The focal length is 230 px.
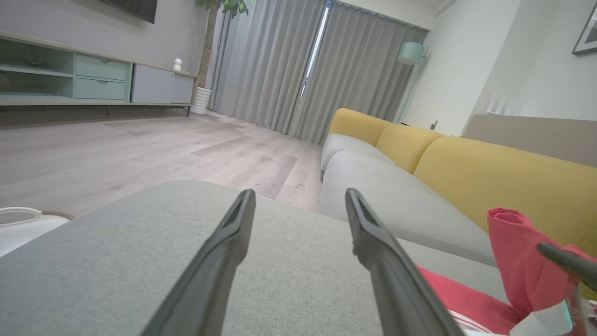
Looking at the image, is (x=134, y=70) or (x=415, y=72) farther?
(x=415, y=72)

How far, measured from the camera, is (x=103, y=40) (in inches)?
71.34

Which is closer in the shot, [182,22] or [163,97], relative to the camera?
[163,97]

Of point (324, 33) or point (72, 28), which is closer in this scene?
point (72, 28)

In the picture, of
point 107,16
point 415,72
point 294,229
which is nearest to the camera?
point 294,229

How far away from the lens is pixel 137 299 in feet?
0.66

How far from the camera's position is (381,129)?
2.72 metres

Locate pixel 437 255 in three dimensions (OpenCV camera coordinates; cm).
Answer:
(28.2, 15.8, 45.4)

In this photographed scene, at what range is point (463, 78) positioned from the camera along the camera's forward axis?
1.92 meters

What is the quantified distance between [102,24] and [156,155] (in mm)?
1338

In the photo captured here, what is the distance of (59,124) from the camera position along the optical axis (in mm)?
1421

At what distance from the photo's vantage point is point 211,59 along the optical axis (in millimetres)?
3475

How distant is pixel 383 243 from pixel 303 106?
374.1 cm

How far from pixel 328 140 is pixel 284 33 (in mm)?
2078

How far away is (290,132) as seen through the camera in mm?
3759

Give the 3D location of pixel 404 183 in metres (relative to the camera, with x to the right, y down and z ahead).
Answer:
(0.491, 0.028, 1.050)

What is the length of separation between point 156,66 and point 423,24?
3413mm

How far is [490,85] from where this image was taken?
5.276 ft

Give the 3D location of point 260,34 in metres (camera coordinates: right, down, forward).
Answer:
(-0.573, -2.168, 3.416)

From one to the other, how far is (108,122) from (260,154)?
1228 millimetres

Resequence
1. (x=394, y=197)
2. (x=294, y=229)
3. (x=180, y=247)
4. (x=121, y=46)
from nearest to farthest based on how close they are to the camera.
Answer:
(x=180, y=247) → (x=294, y=229) → (x=394, y=197) → (x=121, y=46)

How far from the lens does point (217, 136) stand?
7.635ft

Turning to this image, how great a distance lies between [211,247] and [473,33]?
2805 millimetres
